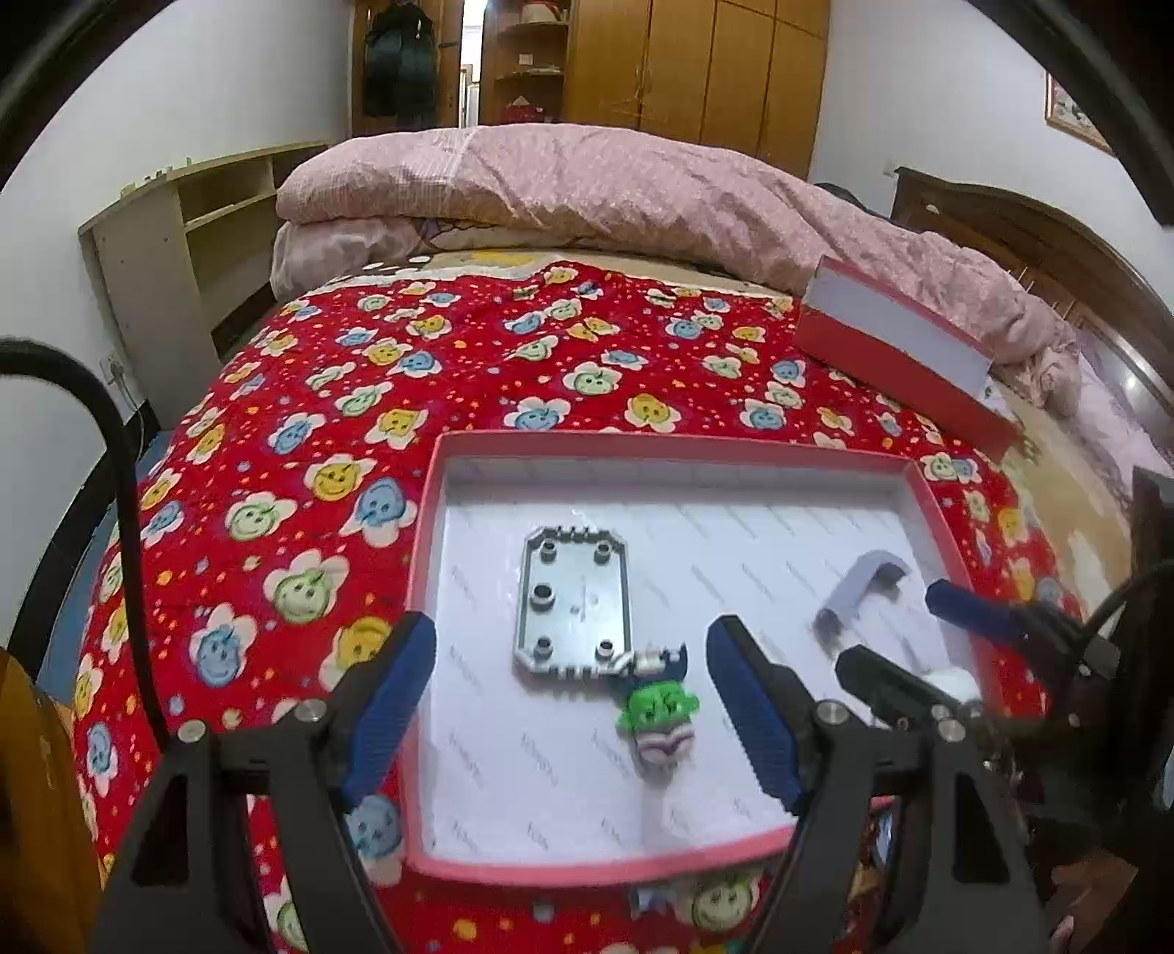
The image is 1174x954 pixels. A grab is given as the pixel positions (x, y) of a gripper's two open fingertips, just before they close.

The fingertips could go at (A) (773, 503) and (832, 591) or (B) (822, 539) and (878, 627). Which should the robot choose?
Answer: B

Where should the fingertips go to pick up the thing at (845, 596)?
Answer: [[831, 554], [868, 611]]

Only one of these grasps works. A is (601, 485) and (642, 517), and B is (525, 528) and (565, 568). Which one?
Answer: B

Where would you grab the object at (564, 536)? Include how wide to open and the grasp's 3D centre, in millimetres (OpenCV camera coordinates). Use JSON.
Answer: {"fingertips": [[524, 520], [571, 575]], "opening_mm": 37, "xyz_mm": [-10, 20, 201]}

